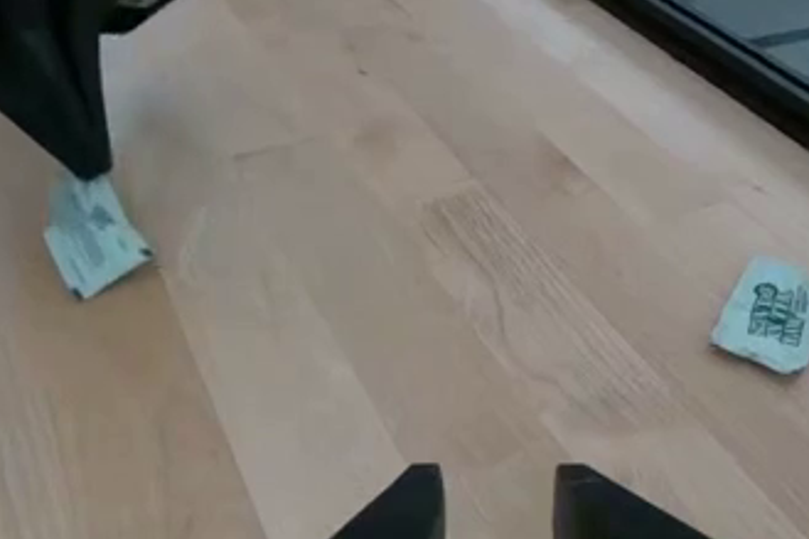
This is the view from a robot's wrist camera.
Input: If the gripper moves 30 cm forward, will its fingertips undershoot the green-and-white packet @ (99, 247)?
Options: No | Yes
Output: No
Input: Would advancing the gripper 10 cm along its pointing direction carry the fingertips beyond the point level with the thin pale green packet @ (770, 318)?
Options: Yes | No
Output: No
Input: If the thin pale green packet @ (770, 318) were picked up and set down at the green-and-white packet @ (99, 247), which way would it have moved across the image: left or right?
Options: left | right
Output: left
